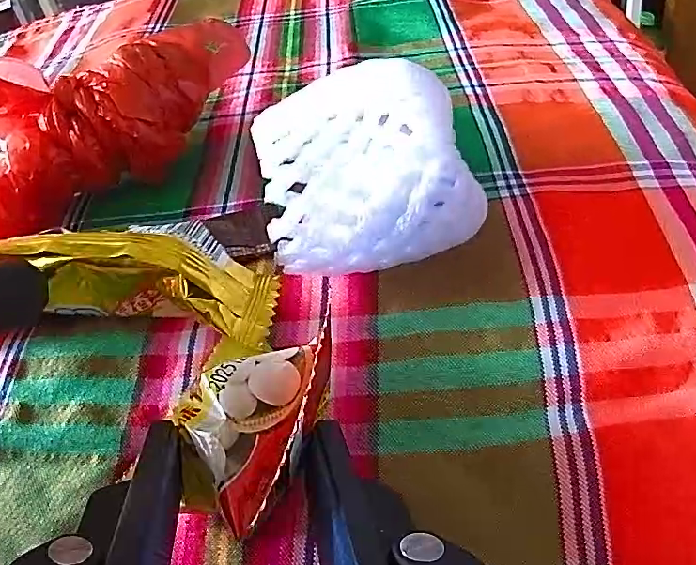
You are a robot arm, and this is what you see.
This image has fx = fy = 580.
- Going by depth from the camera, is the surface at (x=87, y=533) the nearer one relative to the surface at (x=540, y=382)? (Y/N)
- Y
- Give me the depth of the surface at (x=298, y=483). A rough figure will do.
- 128 mm
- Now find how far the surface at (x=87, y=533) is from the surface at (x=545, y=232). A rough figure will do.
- 147 mm
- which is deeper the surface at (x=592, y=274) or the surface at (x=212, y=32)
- the surface at (x=212, y=32)
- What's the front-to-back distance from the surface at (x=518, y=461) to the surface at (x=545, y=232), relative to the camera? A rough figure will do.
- 44 mm
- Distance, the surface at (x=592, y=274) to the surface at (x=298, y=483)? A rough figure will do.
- 100 mm
